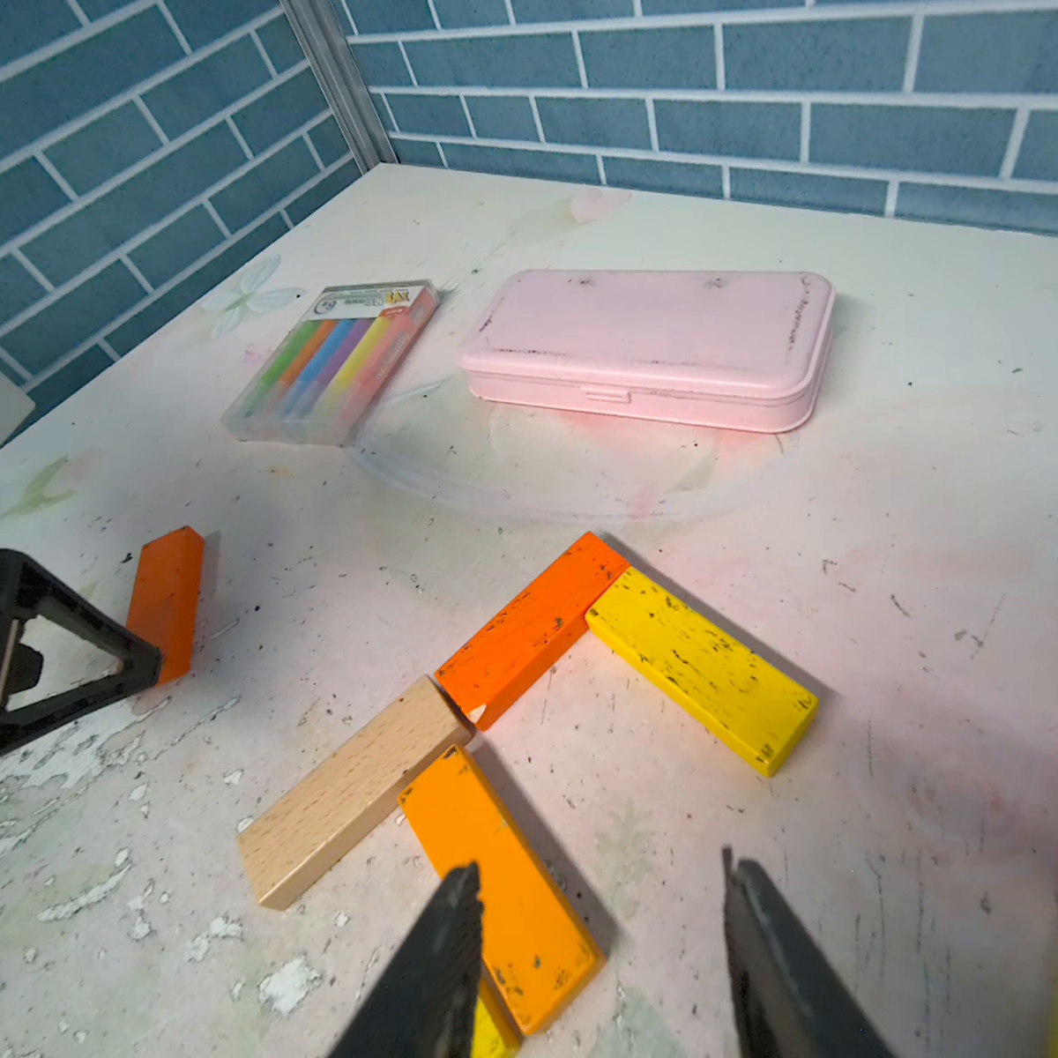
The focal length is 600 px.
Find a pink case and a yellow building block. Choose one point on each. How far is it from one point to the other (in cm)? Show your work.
Pink case: at (681, 346), depth ≈ 30.1 cm
Yellow building block: at (711, 674), depth ≈ 21.9 cm
Difference across the image ≈ 13.8 cm
Depth difference = 30.1 − 21.9 = 8.2 cm
Straight-line distance = √(difference across the image² + depth difference²) = √(13.8² + 8.2²) = 16.1 cm
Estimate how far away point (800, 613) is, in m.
0.24
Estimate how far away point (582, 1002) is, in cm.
18.5
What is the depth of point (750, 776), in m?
0.21
